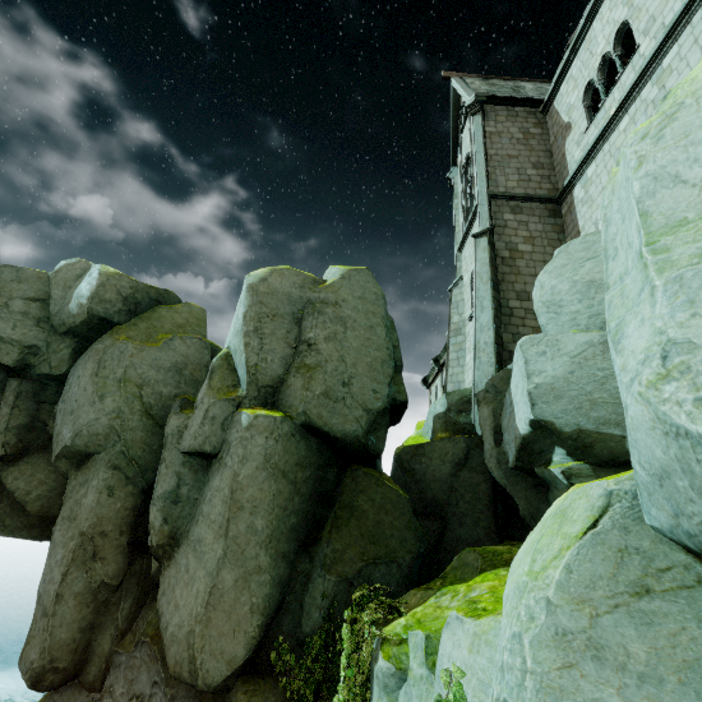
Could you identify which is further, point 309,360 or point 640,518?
point 309,360

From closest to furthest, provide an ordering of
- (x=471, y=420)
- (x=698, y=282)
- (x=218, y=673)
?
(x=698, y=282)
(x=218, y=673)
(x=471, y=420)

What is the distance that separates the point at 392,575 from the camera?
8.44 metres

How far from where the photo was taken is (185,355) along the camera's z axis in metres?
11.6

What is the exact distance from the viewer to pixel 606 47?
13148 mm

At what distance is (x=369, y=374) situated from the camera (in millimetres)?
10366

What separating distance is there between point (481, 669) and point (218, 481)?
6028mm

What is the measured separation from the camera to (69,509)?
9.83 m

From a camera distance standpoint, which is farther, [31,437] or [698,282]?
[31,437]

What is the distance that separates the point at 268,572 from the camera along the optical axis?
25.8 ft

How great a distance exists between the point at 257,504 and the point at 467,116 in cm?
2065

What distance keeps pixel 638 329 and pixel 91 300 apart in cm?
1182

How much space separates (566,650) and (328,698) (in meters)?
6.66

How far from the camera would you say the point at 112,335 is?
1070 centimetres

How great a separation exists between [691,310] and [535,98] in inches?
798

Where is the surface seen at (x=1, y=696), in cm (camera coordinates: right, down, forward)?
(-5415, 5339, 6848)

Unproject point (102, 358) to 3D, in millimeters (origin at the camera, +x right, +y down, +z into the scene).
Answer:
(-6122, 135, 10331)

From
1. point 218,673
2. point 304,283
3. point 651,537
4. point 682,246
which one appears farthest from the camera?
point 304,283

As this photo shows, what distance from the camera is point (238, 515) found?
797 cm

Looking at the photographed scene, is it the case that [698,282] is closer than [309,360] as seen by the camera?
Yes

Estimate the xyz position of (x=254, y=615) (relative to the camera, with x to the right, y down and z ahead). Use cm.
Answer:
(-173, 475, 772)

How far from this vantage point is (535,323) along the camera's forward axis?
14.0 meters

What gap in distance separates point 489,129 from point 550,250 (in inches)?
260
